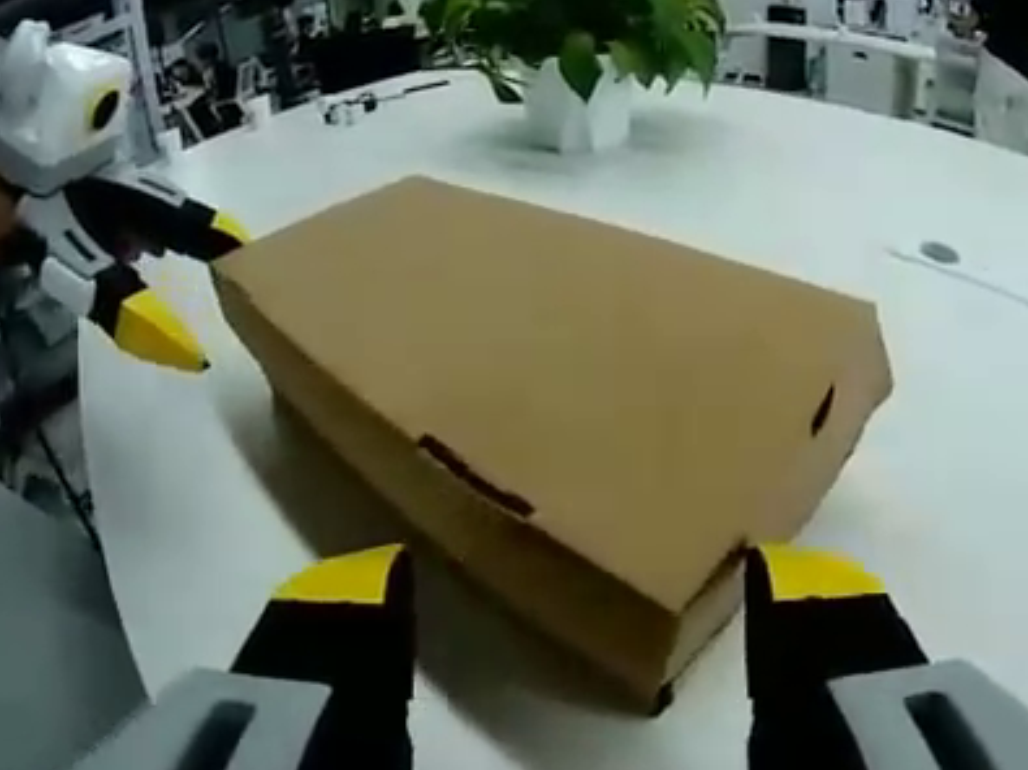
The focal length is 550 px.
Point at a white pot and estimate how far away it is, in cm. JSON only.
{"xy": [568, 126], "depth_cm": 66.1}
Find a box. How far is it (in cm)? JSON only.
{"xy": [599, 407], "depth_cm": 14.8}
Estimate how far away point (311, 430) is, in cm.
28.5
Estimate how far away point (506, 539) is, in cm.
12.7
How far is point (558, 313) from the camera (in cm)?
19.2
